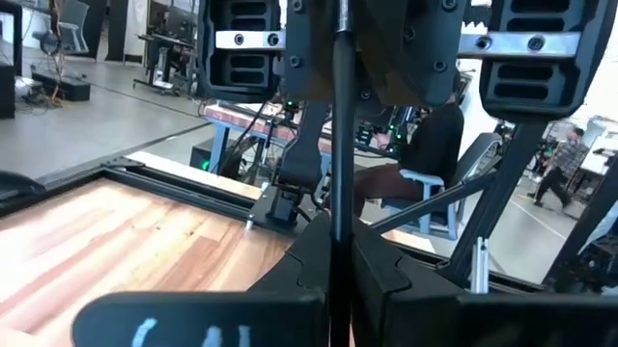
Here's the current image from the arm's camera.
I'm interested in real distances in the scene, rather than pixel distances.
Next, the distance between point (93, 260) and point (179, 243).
About 11.8 cm.
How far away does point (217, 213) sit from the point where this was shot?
About 62.5 cm.
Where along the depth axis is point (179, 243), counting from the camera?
About 49.9 cm.
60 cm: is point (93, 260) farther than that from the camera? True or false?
False.
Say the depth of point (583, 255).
About 59.9 cm.
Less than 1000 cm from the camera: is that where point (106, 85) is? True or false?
True.
